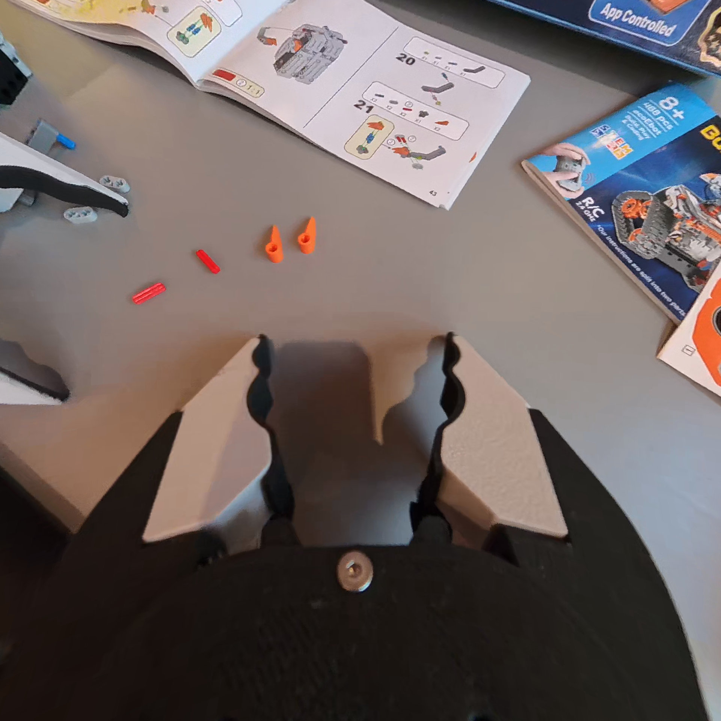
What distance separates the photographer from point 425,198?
175mm

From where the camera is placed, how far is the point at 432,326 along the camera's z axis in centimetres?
15.5

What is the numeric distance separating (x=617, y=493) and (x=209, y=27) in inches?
13.91

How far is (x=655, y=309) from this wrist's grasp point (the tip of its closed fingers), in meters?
0.16

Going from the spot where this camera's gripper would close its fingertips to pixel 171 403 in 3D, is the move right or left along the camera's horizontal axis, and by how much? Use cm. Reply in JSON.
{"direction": "left", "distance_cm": 8.8}

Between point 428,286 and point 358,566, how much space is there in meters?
0.14

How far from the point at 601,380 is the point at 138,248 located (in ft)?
0.83

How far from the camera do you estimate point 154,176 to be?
181 mm

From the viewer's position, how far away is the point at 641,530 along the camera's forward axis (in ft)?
0.42

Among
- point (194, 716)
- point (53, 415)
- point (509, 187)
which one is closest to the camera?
point (194, 716)

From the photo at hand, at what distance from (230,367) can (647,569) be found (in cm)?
11.7

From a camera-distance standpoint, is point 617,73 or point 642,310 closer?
point 642,310

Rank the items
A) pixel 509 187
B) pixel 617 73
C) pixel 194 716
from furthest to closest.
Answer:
pixel 617 73 > pixel 509 187 > pixel 194 716

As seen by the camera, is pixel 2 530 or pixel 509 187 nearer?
pixel 2 530

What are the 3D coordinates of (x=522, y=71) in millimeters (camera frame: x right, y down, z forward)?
(110, -197, 206)

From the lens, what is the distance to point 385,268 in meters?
0.16

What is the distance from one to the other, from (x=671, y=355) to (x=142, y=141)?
321 millimetres

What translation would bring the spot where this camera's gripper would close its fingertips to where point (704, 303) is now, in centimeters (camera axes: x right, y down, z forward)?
(17.8, -1.6, 0.2)

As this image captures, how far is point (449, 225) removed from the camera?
0.565 feet

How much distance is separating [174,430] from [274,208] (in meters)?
0.14

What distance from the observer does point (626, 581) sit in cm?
5.2

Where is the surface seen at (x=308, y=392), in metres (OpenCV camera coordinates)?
(-0.025, 0.016, 0.146)

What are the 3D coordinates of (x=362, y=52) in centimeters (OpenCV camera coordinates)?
(0.2, -20.8, 20.5)

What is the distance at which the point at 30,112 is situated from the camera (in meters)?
0.20

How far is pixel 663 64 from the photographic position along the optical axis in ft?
0.68

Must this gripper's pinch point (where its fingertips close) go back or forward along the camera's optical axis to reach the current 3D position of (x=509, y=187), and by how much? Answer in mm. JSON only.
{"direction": "forward", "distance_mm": 26}
